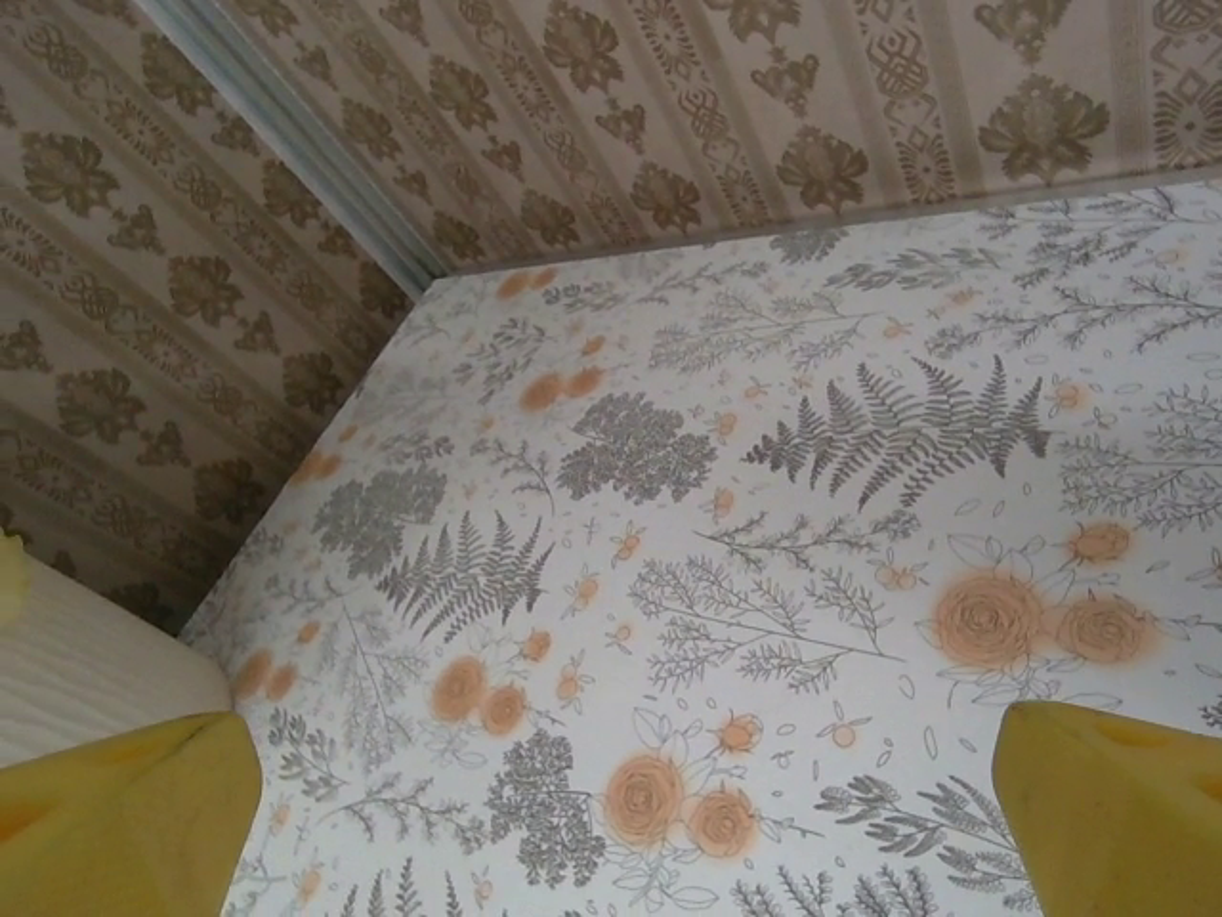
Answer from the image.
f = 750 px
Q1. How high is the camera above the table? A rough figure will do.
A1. 32 cm.

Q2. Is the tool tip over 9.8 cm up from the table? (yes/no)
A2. Yes.

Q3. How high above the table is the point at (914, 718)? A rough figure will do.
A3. 0 cm.

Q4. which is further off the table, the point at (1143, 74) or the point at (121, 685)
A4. The point at (121, 685).

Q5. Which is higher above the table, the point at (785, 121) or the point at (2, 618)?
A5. The point at (2, 618).

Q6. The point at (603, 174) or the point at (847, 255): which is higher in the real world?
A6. The point at (603, 174).

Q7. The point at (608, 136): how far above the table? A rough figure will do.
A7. 9 cm.

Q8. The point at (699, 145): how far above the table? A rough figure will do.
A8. 6 cm.

